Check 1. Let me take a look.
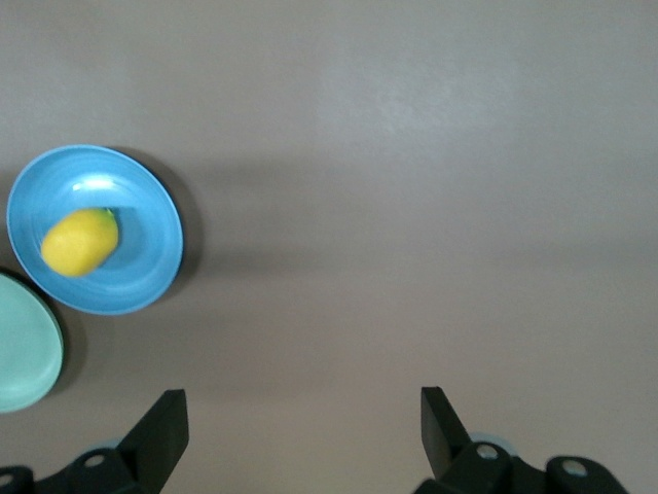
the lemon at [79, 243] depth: 42 centimetres
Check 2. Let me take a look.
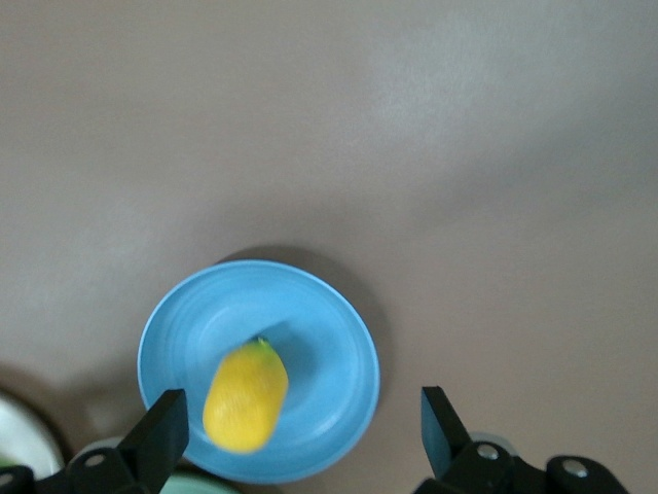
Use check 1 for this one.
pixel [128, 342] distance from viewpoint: 52 centimetres
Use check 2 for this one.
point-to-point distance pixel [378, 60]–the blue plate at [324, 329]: 22 centimetres
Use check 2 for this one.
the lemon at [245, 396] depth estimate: 30 centimetres
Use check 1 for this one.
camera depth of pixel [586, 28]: 42 centimetres
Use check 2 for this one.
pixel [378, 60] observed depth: 30 centimetres
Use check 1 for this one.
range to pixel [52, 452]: 57 centimetres
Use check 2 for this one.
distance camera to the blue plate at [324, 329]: 34 centimetres
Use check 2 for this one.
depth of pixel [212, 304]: 34 centimetres
